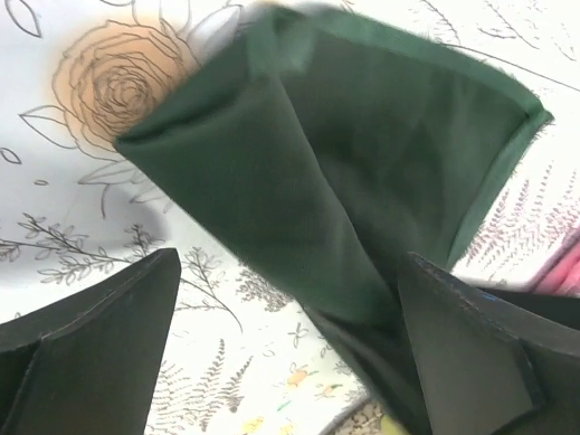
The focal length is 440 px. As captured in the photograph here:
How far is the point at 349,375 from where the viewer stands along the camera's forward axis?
297mm

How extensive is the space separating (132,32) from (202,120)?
3.1 centimetres

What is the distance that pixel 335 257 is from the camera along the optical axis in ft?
0.565

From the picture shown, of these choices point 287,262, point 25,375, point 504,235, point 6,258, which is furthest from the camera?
point 504,235

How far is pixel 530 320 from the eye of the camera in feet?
0.292

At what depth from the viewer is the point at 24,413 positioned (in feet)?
0.220

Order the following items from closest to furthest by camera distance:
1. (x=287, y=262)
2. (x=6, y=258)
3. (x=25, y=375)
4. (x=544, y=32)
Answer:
(x=25, y=375) < (x=6, y=258) < (x=287, y=262) < (x=544, y=32)

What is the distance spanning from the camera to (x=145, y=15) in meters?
0.114

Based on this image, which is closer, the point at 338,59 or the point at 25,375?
the point at 25,375

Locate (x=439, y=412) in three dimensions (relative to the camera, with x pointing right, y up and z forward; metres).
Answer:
(0.038, -0.049, 0.111)

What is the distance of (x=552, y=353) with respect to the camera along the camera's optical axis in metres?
0.065

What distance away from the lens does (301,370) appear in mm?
261

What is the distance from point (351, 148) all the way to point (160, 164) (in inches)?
2.93

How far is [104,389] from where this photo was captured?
95 mm

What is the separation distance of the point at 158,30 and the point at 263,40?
0.031 metres

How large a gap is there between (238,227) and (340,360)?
0.518ft

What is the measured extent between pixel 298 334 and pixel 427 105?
135 millimetres

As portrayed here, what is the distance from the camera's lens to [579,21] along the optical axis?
20.3cm

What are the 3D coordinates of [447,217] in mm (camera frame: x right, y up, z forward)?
(79, 0, 219)

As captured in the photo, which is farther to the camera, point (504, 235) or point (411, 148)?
point (504, 235)

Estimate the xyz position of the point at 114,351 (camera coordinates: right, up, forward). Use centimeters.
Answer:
(-4.0, -3.1, 10.0)

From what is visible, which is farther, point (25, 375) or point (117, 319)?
point (117, 319)

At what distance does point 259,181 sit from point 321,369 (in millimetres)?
167
